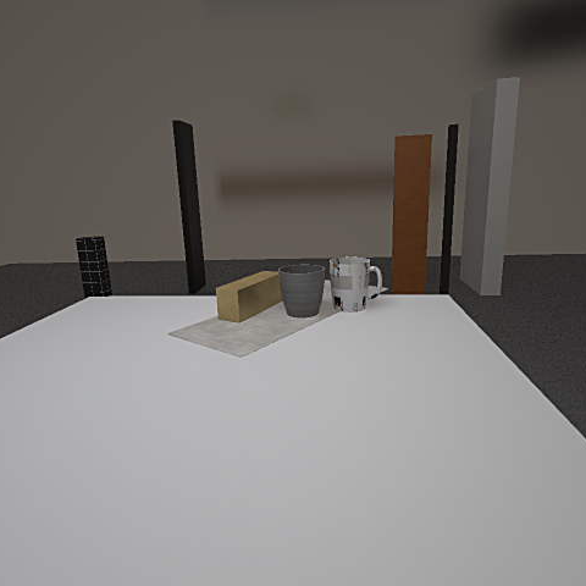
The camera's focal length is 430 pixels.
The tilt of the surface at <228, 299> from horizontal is 90°.
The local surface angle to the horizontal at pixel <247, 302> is 90°.
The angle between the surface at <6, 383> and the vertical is 90°.
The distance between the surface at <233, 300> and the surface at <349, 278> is 246 millimeters.
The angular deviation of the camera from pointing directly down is 76°.
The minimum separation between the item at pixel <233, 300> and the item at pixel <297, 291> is 39 millimeters.
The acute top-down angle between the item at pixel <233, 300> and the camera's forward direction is 29°.
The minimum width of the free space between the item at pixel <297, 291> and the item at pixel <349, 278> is 17 millimeters.
